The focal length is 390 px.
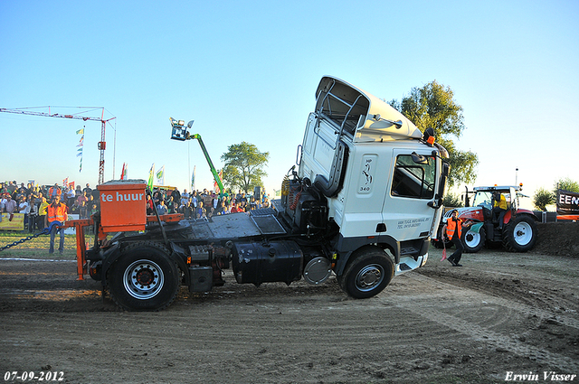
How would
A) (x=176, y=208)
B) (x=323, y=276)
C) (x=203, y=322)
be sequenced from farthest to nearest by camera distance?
(x=176, y=208)
(x=323, y=276)
(x=203, y=322)

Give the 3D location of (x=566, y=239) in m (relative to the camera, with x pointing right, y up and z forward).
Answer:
(10.40, -1.80, 14.77)

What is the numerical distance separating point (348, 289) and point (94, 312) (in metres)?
4.25

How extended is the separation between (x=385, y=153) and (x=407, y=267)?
2404mm

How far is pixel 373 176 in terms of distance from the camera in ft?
23.0

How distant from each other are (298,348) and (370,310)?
2.15 metres

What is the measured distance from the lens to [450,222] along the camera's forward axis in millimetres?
12500

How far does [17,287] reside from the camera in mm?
7379

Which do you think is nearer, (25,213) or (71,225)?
(71,225)

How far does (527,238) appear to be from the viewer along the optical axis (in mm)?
15125

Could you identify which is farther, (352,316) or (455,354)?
(352,316)

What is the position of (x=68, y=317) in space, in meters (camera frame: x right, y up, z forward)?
(-3.23, -1.83, 5.75)

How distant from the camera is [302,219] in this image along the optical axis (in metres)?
7.27

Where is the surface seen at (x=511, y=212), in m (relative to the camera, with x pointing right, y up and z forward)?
(8.46, -0.79, 15.02)

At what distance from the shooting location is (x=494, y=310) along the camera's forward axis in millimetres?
6922

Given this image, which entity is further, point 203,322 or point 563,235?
point 563,235

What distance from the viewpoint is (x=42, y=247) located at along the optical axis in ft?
45.4

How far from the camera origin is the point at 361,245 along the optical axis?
7.09m

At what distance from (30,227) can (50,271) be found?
9572 mm

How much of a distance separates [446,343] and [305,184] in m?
3.95

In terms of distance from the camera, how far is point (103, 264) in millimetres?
6035

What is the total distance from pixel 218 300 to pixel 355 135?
381cm

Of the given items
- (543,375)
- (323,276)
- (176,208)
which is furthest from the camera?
(176,208)
